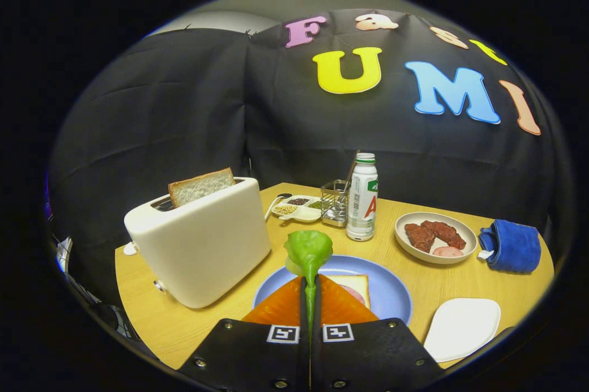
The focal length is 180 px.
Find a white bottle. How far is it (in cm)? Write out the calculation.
Location: (362, 199)
Edges: (348, 196), (377, 197)
Size in pixels = √((377 − 348)² + (197 − 196)²) = 29 px
True size ≈ 5.8 cm
Distance = focal length × true size / size in pixels = 180 × 5.8 / 29 = 36.0 cm
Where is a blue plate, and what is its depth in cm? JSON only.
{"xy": [389, 291], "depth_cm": 21.0}
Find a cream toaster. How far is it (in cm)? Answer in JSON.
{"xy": [201, 244], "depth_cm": 18.3}
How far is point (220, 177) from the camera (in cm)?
23.9
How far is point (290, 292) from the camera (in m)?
0.108
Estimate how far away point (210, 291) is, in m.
0.195
